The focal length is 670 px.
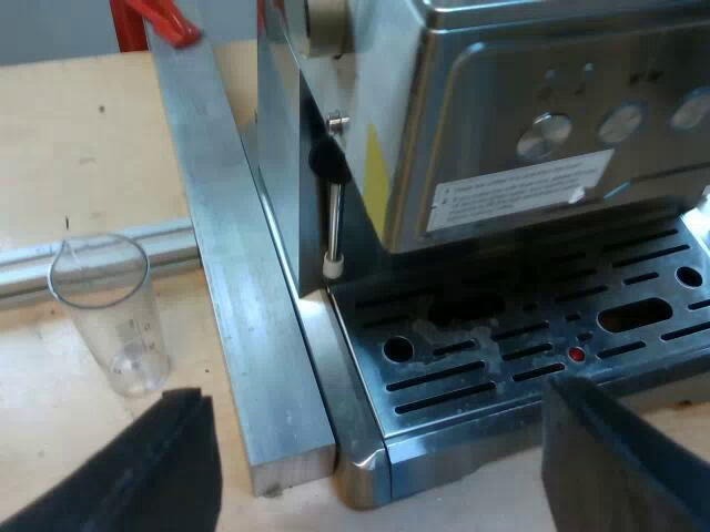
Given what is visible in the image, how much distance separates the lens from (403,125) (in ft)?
0.679

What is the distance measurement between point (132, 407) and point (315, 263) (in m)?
0.157

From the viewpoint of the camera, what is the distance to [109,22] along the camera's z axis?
744mm

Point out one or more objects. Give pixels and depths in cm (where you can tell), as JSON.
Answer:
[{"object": "table", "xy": [89, 133], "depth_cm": 59.4}, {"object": "measuring glass", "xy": [105, 316]}, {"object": "espresso machine", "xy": [499, 133], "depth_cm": 21.5}]

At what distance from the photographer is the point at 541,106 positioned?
0.211m

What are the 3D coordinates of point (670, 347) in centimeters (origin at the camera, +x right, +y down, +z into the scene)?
(20.0, 4.2, 44.3)

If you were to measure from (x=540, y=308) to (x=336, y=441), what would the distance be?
0.165 meters

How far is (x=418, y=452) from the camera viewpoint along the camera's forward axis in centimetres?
39.0

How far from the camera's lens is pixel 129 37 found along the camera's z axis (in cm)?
66.7

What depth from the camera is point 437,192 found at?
229 mm

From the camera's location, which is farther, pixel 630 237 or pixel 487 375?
pixel 630 237

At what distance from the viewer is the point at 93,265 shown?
39.5cm

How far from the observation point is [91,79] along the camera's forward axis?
0.636 meters

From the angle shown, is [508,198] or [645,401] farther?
[645,401]

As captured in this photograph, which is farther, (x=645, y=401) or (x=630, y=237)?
(x=630, y=237)

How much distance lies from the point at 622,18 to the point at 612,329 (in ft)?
0.976

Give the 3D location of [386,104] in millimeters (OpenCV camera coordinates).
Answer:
(7, -58, 218)

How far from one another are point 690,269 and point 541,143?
0.315m
